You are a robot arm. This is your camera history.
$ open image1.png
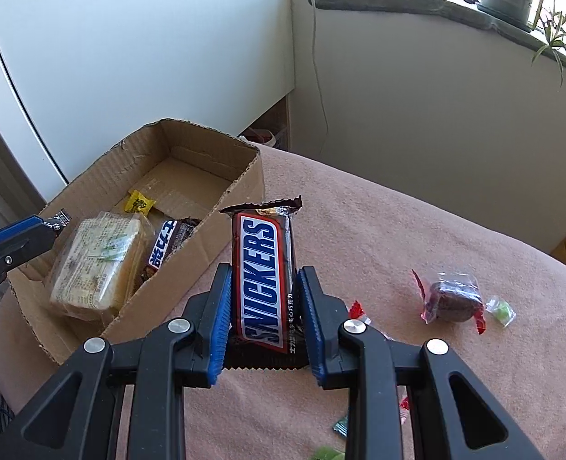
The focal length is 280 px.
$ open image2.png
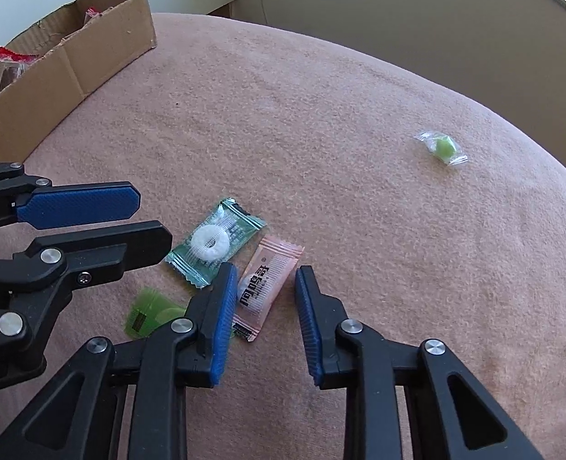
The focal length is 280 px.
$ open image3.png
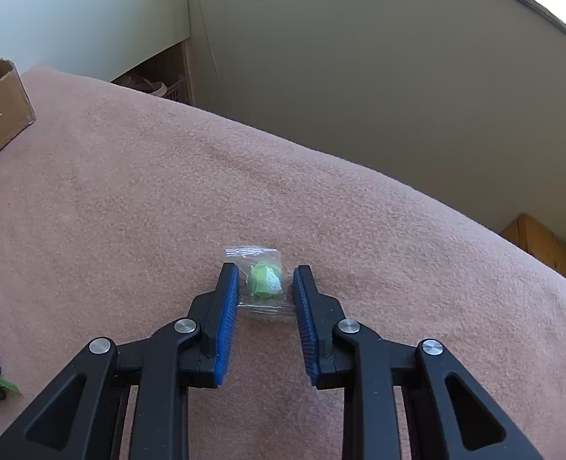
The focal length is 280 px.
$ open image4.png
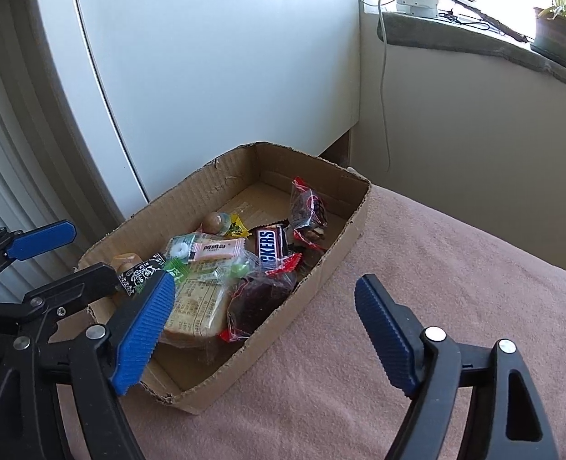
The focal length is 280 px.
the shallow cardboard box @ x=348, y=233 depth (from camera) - 23 centimeters
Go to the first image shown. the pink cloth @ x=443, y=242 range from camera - 26 centimeters
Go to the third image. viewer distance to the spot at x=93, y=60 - 38 centimeters
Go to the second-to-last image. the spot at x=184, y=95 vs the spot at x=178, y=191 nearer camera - The spot at x=178, y=191
